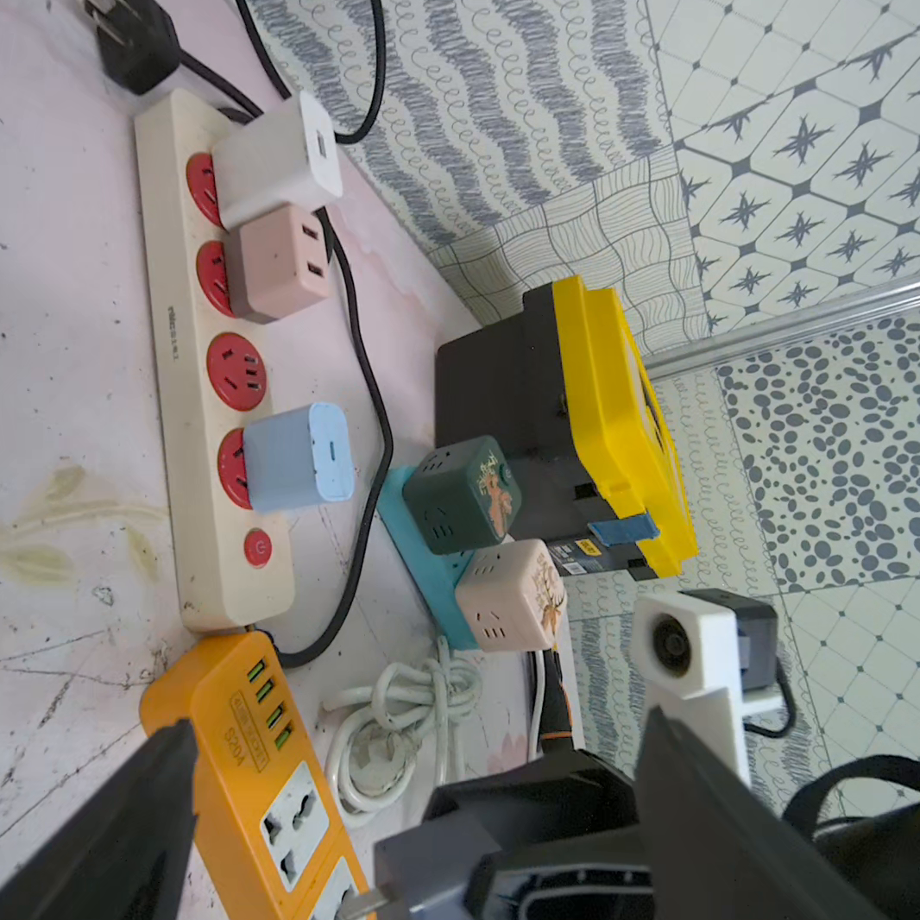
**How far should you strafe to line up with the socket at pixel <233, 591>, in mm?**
81 mm left

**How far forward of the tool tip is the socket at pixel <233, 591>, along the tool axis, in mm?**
134 mm

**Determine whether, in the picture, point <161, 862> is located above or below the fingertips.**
below

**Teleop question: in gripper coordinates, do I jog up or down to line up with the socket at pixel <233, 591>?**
down

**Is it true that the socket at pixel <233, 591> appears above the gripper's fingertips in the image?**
yes

